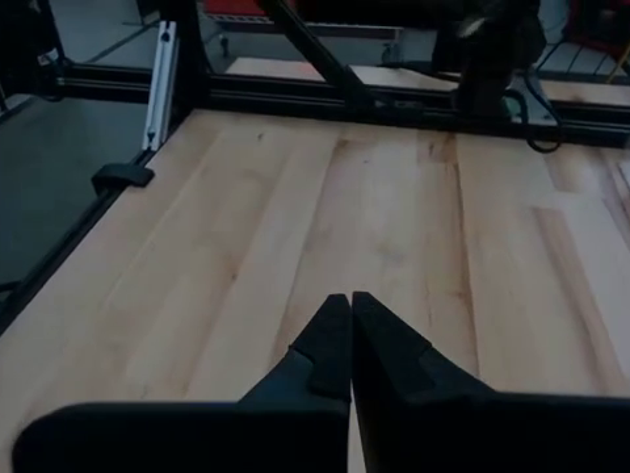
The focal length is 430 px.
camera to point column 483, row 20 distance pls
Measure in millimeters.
The camera sees point column 483, row 20 at a depth of 437 millimeters.
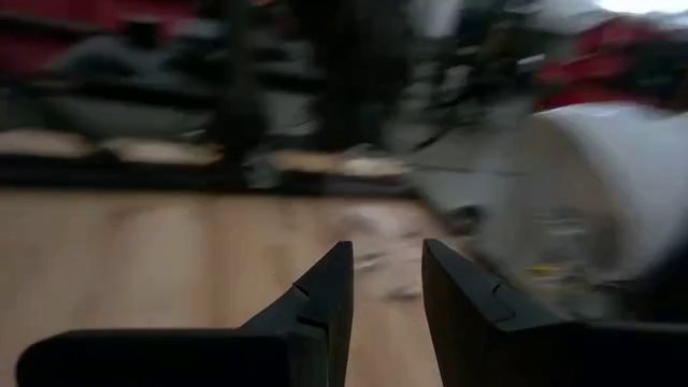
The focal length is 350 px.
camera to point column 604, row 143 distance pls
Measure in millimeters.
The camera sees point column 604, row 143 at a depth of 216 millimeters.
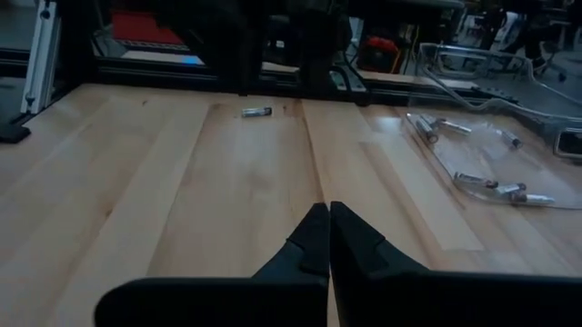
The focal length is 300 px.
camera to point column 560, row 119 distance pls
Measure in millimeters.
The camera sees point column 560, row 119 at a depth of 460 millimeters.
